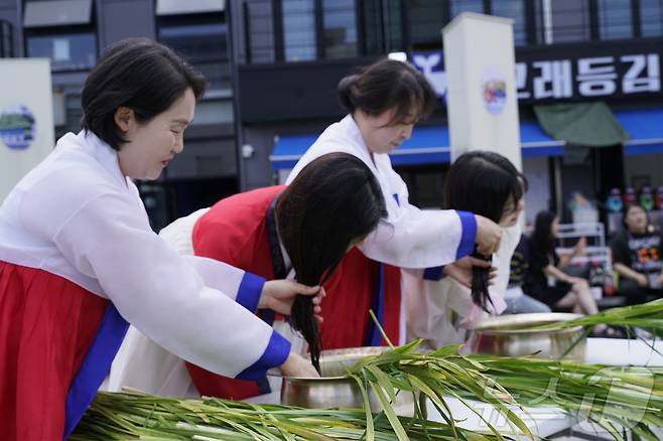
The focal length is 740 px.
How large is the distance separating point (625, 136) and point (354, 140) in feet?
28.4

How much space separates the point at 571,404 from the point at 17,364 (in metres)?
0.85

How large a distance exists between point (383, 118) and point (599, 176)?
9447 mm

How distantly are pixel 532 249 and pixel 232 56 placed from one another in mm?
6964

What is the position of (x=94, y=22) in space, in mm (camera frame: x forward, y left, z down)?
(11648, 3736, -3117)

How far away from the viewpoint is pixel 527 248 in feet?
18.8

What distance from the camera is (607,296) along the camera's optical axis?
649 centimetres

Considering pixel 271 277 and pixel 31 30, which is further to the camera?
pixel 31 30

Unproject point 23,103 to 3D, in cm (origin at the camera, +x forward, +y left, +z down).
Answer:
(688, 286, -109)

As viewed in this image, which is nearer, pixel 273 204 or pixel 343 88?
pixel 273 204

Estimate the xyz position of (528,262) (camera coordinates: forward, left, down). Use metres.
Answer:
(5.67, -1.51, 0.32)

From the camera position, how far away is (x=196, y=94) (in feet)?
4.47

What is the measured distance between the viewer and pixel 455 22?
583 centimetres

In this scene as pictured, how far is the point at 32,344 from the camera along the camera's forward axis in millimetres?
1137

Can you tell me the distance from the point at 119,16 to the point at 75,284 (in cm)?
1127

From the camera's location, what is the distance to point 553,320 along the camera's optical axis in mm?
1721

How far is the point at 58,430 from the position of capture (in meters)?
1.11

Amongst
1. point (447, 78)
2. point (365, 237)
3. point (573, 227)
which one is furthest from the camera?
point (573, 227)

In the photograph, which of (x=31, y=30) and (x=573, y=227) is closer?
(x=573, y=227)

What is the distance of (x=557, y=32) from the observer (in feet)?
36.1

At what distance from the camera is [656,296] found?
5977mm

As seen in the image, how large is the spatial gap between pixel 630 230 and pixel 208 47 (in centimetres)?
761

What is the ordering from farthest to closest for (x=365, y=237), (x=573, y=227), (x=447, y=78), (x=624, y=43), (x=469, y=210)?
(x=624, y=43), (x=573, y=227), (x=447, y=78), (x=469, y=210), (x=365, y=237)
